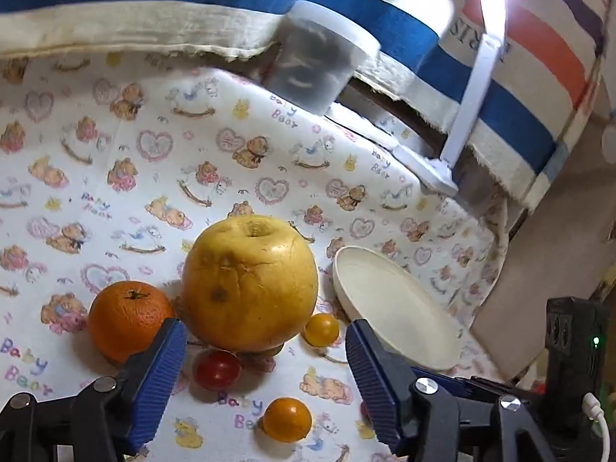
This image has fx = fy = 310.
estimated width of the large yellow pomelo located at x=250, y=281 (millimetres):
80
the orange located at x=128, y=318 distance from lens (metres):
0.14
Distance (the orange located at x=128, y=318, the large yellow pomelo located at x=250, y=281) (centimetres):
7
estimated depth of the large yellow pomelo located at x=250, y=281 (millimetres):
159
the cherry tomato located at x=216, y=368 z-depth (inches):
7
